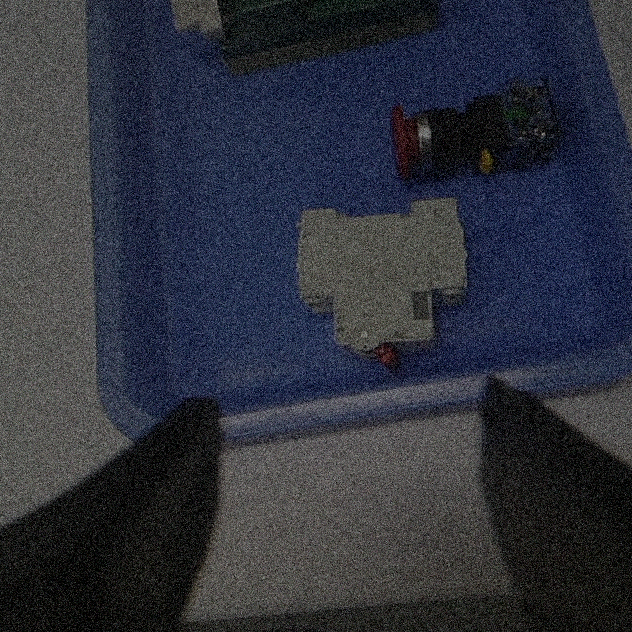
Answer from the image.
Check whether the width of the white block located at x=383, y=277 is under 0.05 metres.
no
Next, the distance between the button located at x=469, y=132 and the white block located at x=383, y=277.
0.085 metres
